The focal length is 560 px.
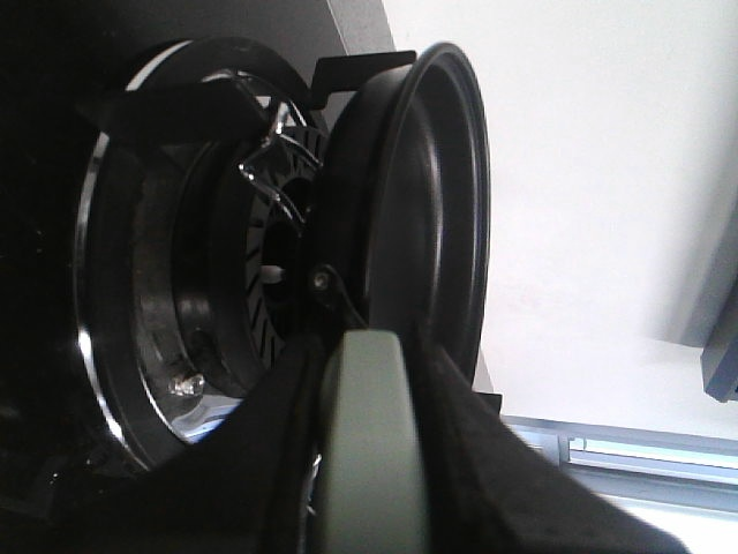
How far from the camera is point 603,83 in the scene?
0.447 m

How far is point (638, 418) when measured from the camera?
1.066 meters

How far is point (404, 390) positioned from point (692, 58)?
42.1 centimetres

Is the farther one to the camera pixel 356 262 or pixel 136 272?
pixel 136 272

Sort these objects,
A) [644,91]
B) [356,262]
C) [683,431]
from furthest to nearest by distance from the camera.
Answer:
[683,431] → [644,91] → [356,262]

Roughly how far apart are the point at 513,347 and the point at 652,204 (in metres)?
0.424

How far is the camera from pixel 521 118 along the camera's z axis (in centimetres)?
49.9

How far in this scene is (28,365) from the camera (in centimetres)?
15.1

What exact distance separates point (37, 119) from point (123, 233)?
0.037 m

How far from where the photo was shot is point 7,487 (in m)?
0.147

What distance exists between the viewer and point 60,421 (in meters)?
0.161

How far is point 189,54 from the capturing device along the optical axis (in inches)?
7.43

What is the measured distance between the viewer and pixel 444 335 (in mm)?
287

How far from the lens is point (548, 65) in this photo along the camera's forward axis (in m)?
0.445

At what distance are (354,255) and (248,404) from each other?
67 millimetres

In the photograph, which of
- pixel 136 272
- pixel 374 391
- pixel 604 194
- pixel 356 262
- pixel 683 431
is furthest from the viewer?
pixel 683 431

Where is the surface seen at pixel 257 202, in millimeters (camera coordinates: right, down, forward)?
(-38, -17, 192)

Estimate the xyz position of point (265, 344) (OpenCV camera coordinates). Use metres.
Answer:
(-0.037, 0.033, 0.200)

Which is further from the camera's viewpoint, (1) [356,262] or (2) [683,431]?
(2) [683,431]

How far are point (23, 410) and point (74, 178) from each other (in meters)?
0.065

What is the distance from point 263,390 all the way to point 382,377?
0.78 inches

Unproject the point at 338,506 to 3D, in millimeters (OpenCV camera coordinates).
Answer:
(-4, 32, 73)

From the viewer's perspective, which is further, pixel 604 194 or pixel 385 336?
pixel 604 194
